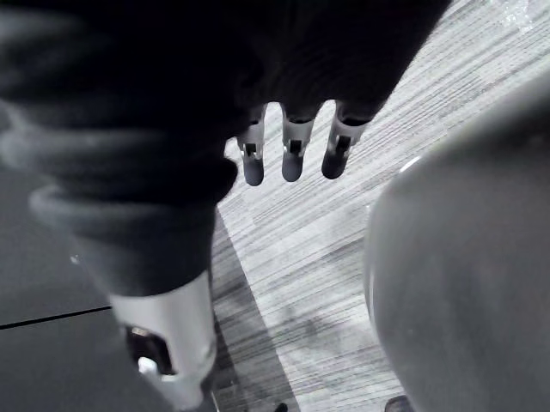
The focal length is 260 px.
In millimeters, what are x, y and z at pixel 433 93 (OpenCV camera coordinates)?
(307, -231, 482)

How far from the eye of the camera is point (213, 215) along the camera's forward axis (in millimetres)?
68

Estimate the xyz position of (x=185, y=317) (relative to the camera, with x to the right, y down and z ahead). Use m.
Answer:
(-0.023, 0.028, 0.071)

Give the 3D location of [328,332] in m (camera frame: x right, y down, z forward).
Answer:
(0.132, 0.256, 0.572)

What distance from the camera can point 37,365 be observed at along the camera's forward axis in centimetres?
29.5

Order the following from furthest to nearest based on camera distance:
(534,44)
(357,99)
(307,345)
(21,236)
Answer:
(307,345) → (534,44) → (21,236) → (357,99)

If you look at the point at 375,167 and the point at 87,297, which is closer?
the point at 87,297

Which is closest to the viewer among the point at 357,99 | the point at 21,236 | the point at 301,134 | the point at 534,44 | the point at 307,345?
the point at 357,99

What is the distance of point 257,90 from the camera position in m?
0.07

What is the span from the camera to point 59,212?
0.05 m

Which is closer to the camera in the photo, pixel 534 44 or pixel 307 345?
pixel 534 44

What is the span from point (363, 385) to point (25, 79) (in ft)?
2.18

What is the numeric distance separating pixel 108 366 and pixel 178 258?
403 mm

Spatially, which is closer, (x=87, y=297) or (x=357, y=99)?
(x=357, y=99)

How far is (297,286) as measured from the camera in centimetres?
60.8

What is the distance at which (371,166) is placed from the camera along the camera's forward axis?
0.54 metres

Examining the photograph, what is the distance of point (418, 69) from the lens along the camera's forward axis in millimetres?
498

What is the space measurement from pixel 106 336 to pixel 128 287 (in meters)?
0.40

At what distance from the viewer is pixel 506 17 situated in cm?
42.4

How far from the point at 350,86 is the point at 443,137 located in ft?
1.65

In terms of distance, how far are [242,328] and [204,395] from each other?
0.62m

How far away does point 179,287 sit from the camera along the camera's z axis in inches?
2.61
